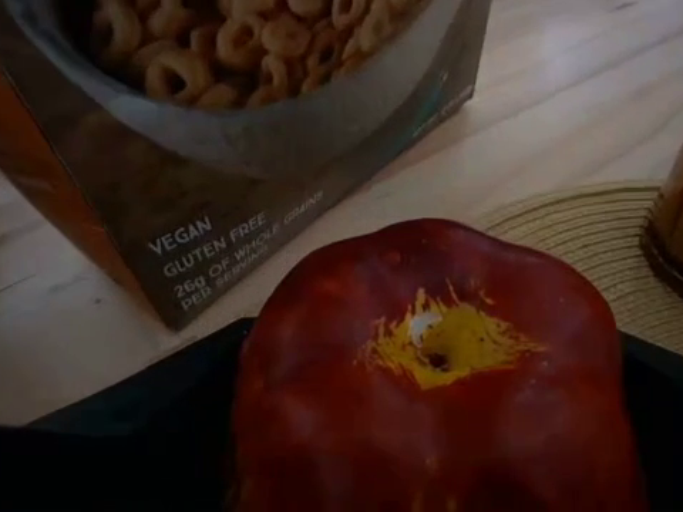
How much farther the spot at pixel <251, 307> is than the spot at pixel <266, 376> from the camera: ten centimetres.
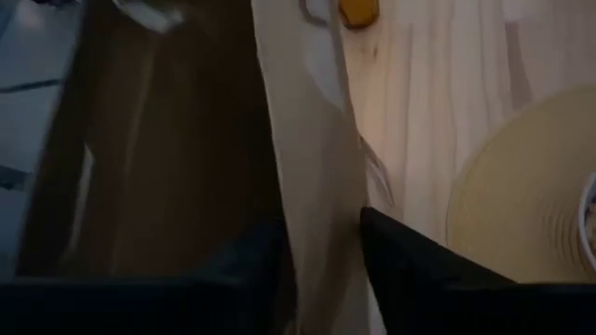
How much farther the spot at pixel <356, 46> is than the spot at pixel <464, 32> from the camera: six centimetres.
